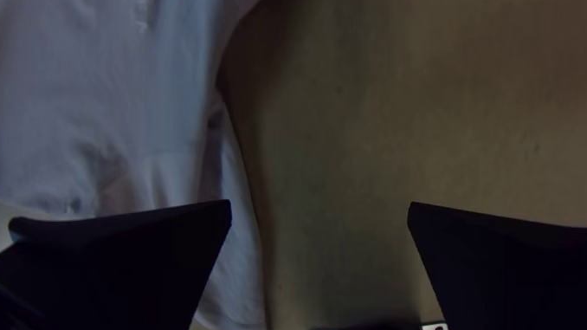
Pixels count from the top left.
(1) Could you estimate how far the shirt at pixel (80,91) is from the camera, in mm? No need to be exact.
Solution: 193 mm
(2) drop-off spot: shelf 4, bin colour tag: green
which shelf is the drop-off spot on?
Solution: shelf 4
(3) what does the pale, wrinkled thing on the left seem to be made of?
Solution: fabric
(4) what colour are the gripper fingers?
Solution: black
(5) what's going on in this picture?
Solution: a dim close-up of a pale, wrinkled piece of cloth on the left beside a plain tan surface, with two gripper fingers at the bottom.
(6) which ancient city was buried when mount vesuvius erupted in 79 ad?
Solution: pompeii
